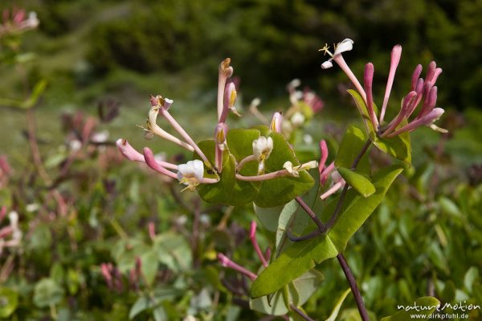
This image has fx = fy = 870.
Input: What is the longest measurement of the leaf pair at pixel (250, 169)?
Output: 6.0 cm
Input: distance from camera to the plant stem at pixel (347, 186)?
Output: 43.4 cm
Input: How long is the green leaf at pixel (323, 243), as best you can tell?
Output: 9.6 cm
